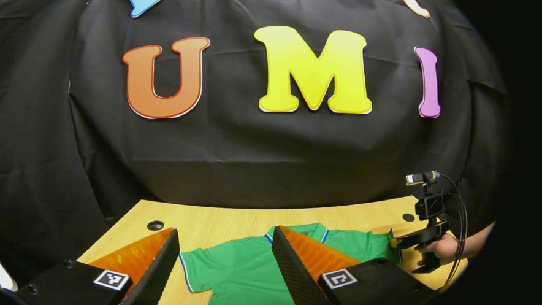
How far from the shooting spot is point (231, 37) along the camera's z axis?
496mm

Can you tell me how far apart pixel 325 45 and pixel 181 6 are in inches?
20.17

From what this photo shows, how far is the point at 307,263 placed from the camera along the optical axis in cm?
9.5

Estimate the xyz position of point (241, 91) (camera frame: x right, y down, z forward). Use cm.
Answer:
(-8.0, -20.0, 53.9)

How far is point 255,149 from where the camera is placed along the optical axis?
0.580 meters

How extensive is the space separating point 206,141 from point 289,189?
1.028 ft

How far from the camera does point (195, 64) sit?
51.3cm

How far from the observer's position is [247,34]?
0.489 meters

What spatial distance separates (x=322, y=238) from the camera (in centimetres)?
47.0

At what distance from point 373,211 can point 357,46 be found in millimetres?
612

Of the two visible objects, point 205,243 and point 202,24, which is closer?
point 205,243

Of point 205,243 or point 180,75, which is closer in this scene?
point 205,243

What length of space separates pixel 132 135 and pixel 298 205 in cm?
62.9

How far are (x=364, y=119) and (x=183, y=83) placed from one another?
0.571 meters

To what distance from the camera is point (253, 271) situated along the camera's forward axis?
14.11 inches

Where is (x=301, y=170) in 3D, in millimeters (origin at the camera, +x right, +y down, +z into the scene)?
(97, 61, 601)

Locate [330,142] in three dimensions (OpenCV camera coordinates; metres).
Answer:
(0.182, -0.035, 0.575)

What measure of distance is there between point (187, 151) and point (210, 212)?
23.7 centimetres

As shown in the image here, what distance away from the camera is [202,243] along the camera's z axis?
1.429 ft

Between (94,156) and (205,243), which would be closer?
(205,243)

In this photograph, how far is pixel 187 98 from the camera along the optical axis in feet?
1.760
